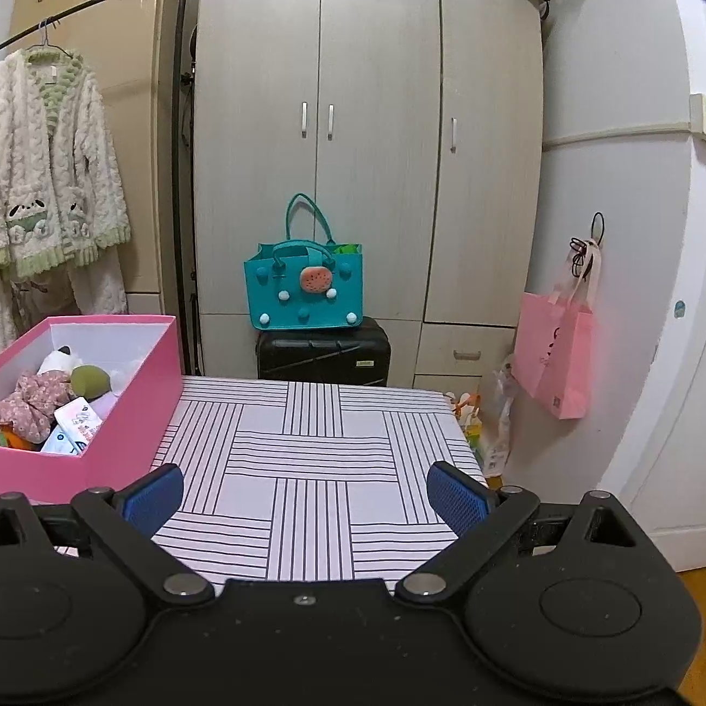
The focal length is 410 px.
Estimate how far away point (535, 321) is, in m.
0.97
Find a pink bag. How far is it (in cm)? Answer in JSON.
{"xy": [555, 353], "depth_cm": 86.9}
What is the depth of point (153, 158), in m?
1.10
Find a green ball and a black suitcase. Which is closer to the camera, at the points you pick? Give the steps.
Green ball: at (89, 379), depth: about 43.6 cm
Black suitcase: at (325, 353), depth: about 104.8 cm
Compare the depths: 43.6 < 104.8
Closer: green ball
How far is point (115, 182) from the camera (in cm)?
103.4
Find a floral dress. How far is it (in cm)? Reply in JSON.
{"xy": [34, 399], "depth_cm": 39.0}
